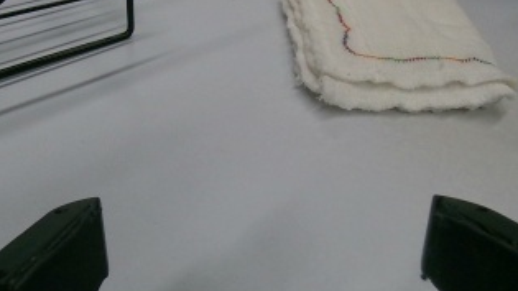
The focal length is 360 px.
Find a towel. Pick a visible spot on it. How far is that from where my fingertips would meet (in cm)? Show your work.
Where the fingertips would meet: at (259, 211), depth ≈ 11.2 cm
Towel: at (392, 51), depth ≈ 23.5 cm
Forward = object depth − fingertip depth = 23.5 − 11.2 = 12.3 cm
Right of the fingertips ≈ 10.0 cm
Down from the fingertips ≈ -9.8 cm
Total distance = √(forward² + right² + down²) = √(12.3² + 10.0² + (-9.8)²) = 18.6 cm
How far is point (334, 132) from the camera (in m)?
0.201
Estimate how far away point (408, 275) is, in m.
0.152
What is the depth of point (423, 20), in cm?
26.6
